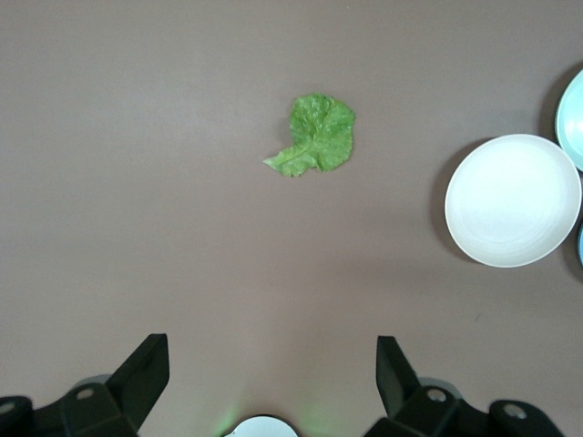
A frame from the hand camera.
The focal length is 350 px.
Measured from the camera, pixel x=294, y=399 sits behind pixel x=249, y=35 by 117 millimetres.
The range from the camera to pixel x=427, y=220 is 628 millimetres.
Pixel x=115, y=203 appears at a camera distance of 642 millimetres.
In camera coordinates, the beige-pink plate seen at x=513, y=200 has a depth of 605 millimetres.
